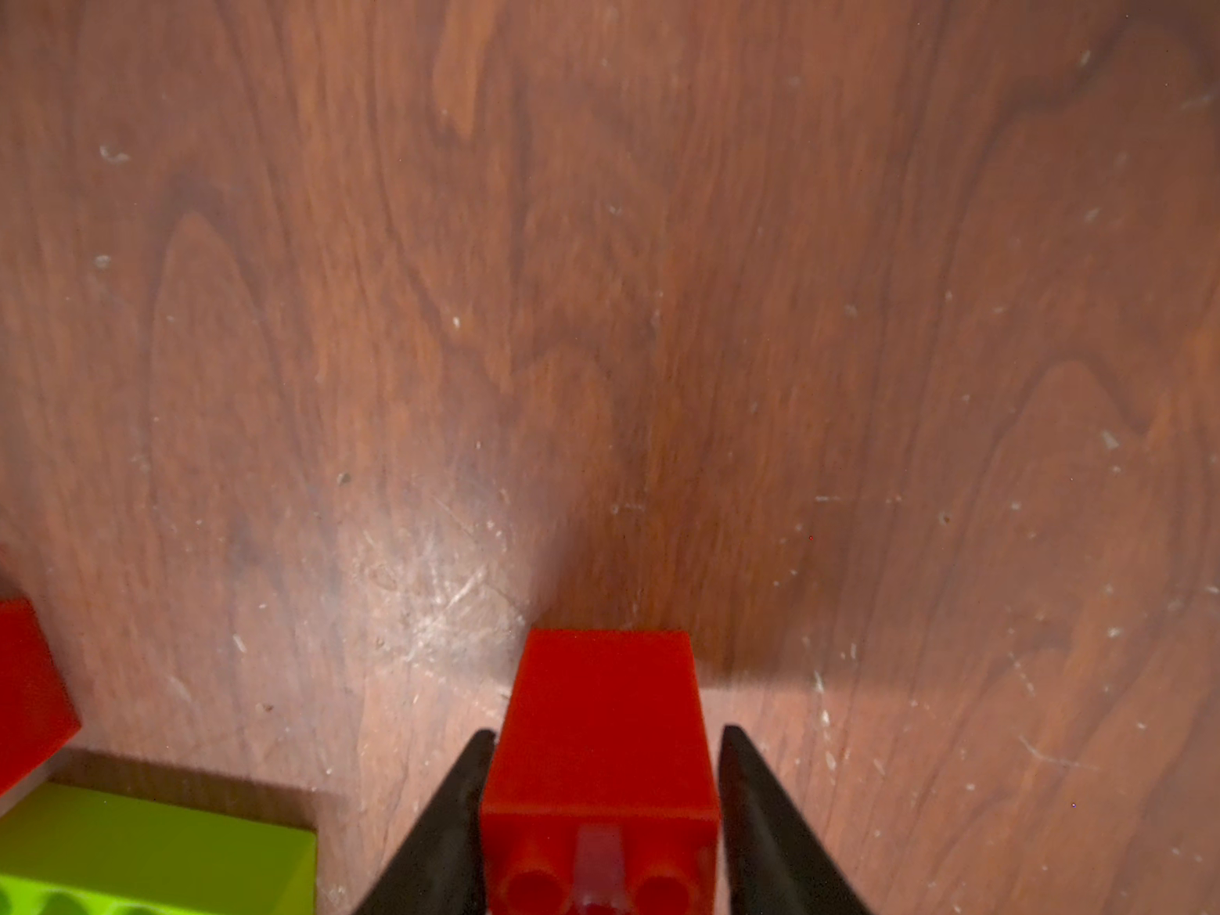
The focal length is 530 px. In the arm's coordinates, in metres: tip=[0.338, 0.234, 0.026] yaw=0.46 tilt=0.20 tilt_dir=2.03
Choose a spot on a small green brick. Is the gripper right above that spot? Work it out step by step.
Small green brick: at (92, 866)
Where the gripper would land: (615, 760)
Gap right in the image: about -0.105 m
Gap up in the image: about -0.028 m
Image right, in the arm's axes = (cos(yaw), sin(yaw)) = (cos(0.46), sin(0.46)) = (0.896, 0.444)
Image up, in the arm's axes = (-sin(yaw), cos(yaw)) = (-0.444, 0.896)
Move = gap right * image right + gap up * image up = -0.105 * (0.896, 0.444) + (-0.028) * (-0.444, 0.896) = (-0.082, -0.072) m
Target = tip + move = (0.338, 0.234) + (-0.082, -0.072) = (0.256, 0.162) m
Distance to move = sqrt((-0.082)^2 + (-0.072)^2) = 0.109 m
Lined up (within 0.02 m)? 0.109 >= 0.02, so no
